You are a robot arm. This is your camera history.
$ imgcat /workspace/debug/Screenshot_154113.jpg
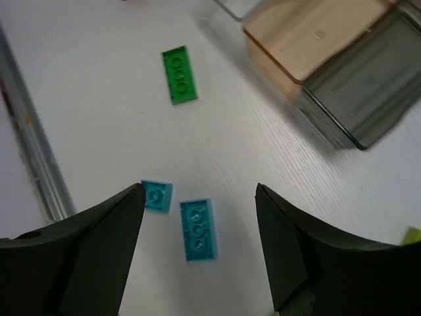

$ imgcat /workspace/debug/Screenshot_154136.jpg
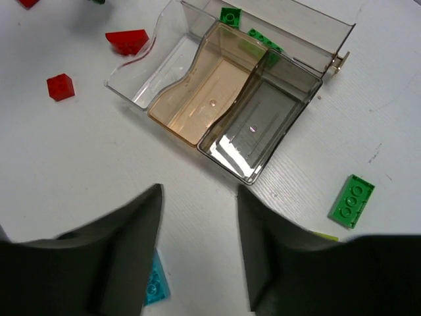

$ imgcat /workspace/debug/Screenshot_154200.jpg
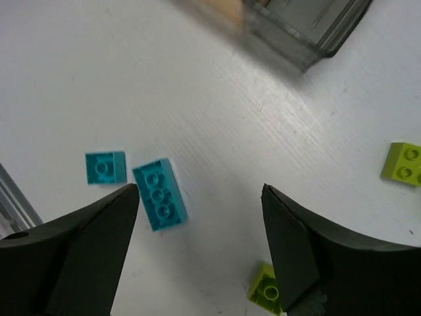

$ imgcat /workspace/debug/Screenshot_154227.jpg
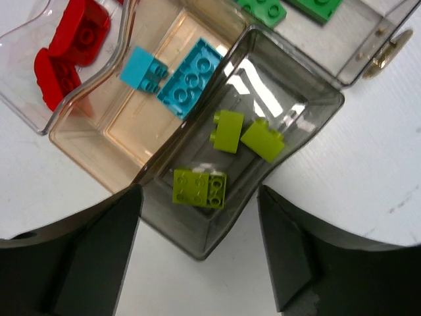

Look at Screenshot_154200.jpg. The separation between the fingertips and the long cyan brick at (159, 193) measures 107 mm.
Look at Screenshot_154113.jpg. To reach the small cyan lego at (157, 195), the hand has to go left.
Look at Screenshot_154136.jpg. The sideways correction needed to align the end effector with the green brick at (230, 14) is 34 mm to the right.
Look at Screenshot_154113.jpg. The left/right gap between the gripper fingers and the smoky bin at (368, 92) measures 175 mm to the right.
